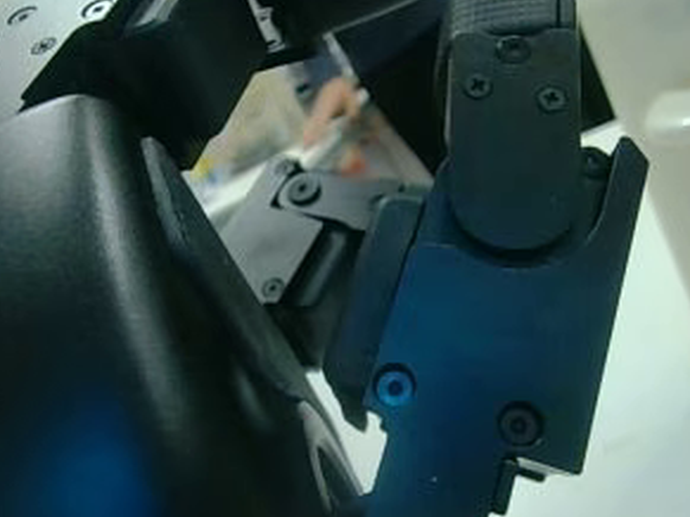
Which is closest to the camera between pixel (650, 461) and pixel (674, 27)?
pixel (674, 27)

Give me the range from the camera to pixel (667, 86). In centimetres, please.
19.4

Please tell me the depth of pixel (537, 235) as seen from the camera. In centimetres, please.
8.0

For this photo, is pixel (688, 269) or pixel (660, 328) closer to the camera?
pixel (688, 269)

